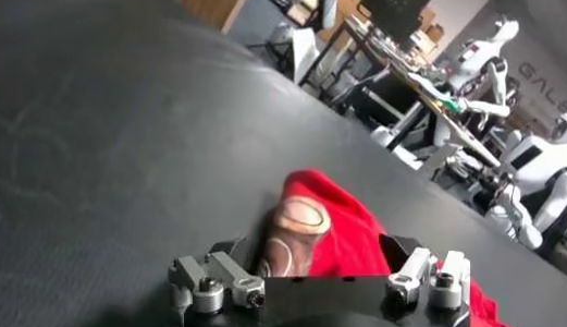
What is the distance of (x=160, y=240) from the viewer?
0.197 meters

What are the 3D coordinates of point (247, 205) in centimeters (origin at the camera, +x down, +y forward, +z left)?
(3.1, 26.7, 2.6)

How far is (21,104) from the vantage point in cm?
20.5

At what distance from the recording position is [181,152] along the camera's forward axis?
0.863ft

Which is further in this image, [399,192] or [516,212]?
[516,212]

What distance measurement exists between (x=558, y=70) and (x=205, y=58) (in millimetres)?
7001

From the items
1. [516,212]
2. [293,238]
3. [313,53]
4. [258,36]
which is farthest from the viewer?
[258,36]

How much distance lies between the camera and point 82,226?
0.574 ft

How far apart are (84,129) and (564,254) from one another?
11.531ft

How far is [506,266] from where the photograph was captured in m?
0.556

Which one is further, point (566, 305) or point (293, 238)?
point (566, 305)

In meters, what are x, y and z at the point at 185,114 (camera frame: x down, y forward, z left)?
(-0.041, 0.303, 0.082)

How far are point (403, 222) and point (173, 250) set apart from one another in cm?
30.8

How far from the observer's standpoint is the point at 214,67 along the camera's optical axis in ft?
1.348

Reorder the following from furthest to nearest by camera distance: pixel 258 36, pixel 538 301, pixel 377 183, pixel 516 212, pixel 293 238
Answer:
pixel 258 36
pixel 516 212
pixel 538 301
pixel 377 183
pixel 293 238

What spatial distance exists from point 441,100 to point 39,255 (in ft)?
6.361

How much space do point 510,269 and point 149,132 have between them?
0.585 m

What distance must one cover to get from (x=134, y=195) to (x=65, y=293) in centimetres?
6.8

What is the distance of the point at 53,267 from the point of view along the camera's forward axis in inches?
6.07

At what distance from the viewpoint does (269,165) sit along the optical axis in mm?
329

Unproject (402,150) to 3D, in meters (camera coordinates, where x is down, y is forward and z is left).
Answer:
(-0.102, 2.850, -0.963)

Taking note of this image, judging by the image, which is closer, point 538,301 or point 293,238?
point 293,238

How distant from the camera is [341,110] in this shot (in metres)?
2.282
